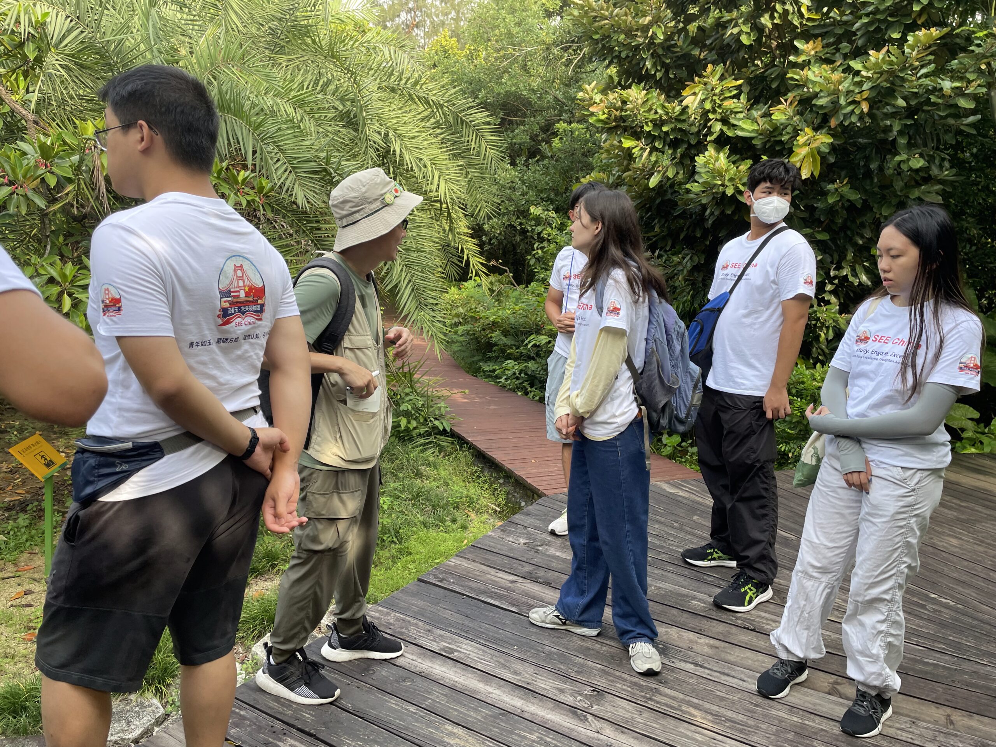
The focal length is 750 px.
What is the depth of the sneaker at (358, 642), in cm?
260.8
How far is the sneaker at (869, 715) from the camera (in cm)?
246.5
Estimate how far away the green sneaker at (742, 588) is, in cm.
318.6
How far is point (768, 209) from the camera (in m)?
2.76
